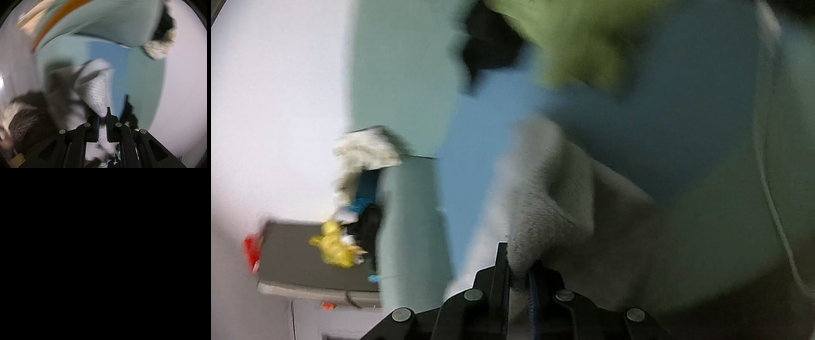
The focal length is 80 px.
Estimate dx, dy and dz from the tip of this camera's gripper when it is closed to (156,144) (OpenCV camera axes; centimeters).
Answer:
(4.3, 1.0, -9.0)

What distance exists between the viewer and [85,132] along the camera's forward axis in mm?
62

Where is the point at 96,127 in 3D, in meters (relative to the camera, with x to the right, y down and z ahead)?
(-0.006, 0.040, 0.073)

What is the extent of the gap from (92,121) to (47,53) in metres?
0.122

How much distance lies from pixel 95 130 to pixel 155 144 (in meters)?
0.056

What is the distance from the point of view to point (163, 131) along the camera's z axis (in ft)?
2.430

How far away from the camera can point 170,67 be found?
1.899 feet

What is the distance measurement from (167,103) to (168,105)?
1.33 inches

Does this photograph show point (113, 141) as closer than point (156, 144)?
No

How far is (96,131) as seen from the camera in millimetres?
68

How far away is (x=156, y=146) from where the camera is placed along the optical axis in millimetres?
40

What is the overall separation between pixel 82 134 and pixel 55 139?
0.025 meters

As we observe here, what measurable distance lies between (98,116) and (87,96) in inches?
1.04

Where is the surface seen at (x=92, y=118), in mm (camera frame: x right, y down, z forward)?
(-12, 36, 88)

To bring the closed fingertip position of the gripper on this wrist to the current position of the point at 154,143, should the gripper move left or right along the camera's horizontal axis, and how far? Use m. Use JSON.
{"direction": "right", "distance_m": 0.041}

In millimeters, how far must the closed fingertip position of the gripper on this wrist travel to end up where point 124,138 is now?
81

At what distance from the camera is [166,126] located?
0.714 meters

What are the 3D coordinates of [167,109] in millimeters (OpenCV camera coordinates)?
(749, 257, 686)

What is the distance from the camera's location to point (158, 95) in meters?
0.670

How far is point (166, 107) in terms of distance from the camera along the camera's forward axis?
684 mm

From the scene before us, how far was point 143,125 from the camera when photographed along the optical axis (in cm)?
78.5

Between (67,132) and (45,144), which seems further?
(67,132)
